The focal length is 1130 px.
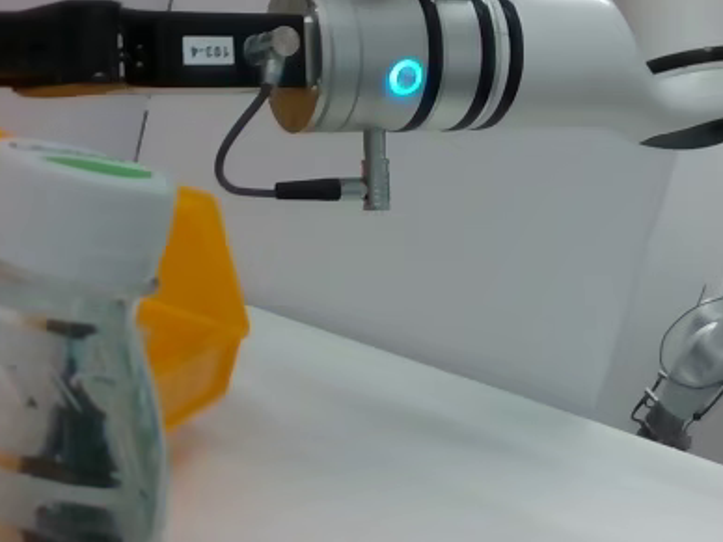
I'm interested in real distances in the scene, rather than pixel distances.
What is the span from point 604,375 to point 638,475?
5.30 inches

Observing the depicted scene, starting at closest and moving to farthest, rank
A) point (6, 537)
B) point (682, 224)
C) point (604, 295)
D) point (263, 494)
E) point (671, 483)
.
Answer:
1. point (6, 537)
2. point (263, 494)
3. point (671, 483)
4. point (604, 295)
5. point (682, 224)

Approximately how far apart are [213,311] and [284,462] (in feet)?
0.278

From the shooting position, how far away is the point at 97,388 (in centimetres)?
18.6

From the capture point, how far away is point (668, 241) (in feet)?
8.480

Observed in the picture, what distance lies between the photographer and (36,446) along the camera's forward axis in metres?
0.177

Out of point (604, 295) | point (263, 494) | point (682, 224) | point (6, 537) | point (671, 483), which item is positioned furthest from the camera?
point (682, 224)

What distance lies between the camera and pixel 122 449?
189mm

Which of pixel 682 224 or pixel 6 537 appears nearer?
pixel 6 537

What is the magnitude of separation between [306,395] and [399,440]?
0.070m

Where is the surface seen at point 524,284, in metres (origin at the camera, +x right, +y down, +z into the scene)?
(0.120, 0.010, 0.840)

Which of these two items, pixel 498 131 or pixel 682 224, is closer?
pixel 498 131

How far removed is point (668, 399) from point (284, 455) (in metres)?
1.573

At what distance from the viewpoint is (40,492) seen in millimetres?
176

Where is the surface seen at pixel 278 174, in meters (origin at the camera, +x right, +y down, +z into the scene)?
(-0.065, -0.076, 0.881)

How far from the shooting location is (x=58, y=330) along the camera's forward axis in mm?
181

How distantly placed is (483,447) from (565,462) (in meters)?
0.054

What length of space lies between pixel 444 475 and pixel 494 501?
0.033 metres

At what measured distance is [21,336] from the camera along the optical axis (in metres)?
0.180

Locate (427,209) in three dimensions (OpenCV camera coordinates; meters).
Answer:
(0.050, -0.046, 0.854)

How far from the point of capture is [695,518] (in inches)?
25.90

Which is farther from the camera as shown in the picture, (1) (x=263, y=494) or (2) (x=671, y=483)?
(2) (x=671, y=483)

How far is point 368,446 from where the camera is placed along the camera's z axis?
0.629 meters
